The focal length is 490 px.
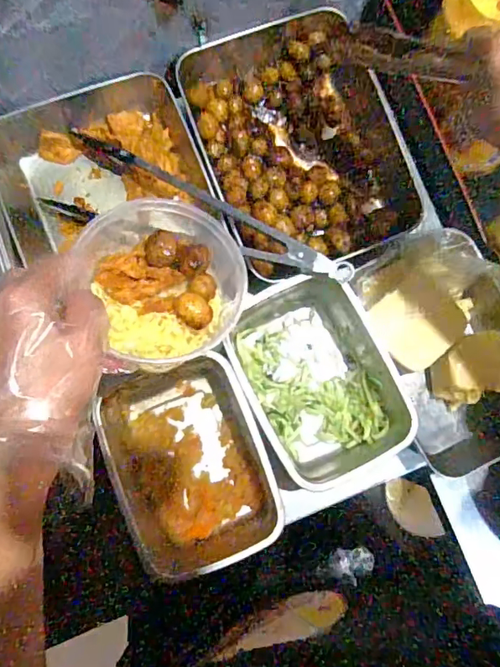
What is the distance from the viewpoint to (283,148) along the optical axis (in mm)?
549

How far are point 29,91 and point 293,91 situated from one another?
27.2 centimetres

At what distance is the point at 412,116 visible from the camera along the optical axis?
0.544 meters

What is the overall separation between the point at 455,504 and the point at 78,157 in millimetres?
570

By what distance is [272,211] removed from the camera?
0.508 metres

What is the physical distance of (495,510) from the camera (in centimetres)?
49.4

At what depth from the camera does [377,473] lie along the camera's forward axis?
533 millimetres

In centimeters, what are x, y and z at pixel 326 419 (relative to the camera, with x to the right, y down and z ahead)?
(8.0, 9.0, 51.4)

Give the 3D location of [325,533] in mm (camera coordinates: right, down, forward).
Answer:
(73, 191, 465)

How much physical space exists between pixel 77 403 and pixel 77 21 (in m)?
0.336

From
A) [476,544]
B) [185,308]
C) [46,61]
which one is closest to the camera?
[185,308]

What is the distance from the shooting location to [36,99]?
46.5 centimetres

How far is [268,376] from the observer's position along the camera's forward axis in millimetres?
517

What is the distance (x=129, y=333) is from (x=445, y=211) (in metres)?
0.385

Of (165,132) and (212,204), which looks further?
(165,132)

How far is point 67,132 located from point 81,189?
57 millimetres

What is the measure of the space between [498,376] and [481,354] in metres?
0.028

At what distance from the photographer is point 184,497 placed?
1.621 feet

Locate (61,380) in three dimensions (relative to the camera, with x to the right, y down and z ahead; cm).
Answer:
(-9.8, 2.5, 25.7)

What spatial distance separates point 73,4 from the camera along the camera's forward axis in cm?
40.3

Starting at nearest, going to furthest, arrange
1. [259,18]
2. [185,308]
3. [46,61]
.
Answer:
[185,308]
[46,61]
[259,18]

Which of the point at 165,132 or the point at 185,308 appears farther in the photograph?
the point at 165,132

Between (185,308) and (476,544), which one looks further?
(476,544)
